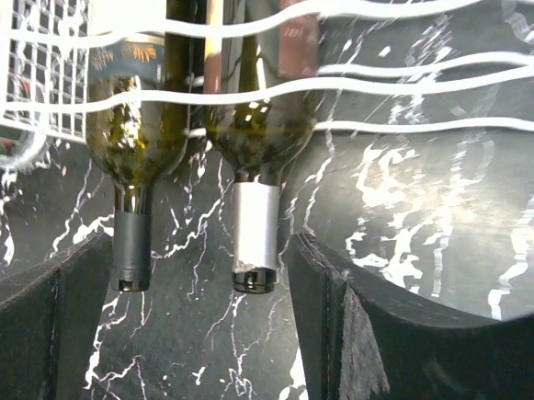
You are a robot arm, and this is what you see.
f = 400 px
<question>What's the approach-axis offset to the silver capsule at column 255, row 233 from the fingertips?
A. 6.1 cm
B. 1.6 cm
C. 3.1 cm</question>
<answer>A</answer>
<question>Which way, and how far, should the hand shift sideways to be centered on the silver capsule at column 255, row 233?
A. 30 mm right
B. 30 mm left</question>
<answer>A</answer>
